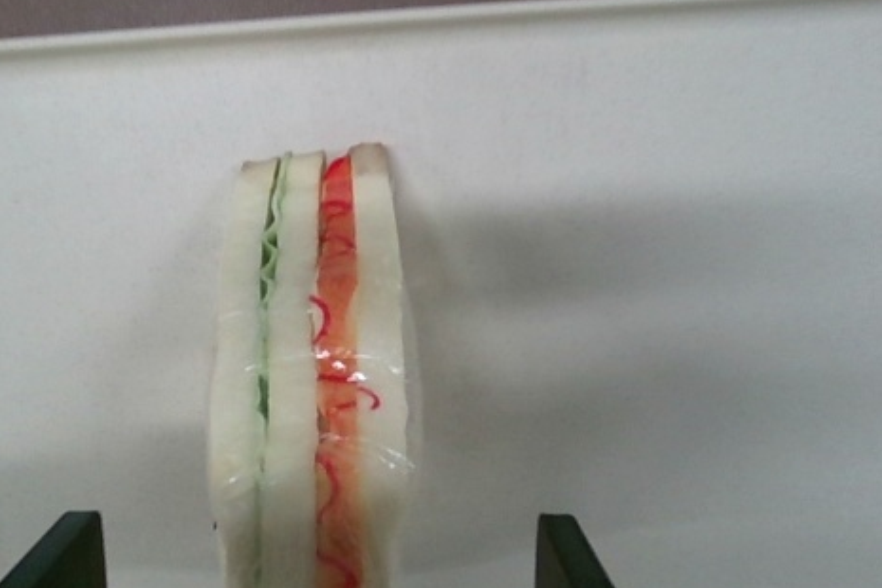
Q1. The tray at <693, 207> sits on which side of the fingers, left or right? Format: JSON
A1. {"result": "right"}

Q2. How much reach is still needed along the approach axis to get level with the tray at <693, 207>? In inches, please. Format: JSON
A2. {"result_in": 3.3}

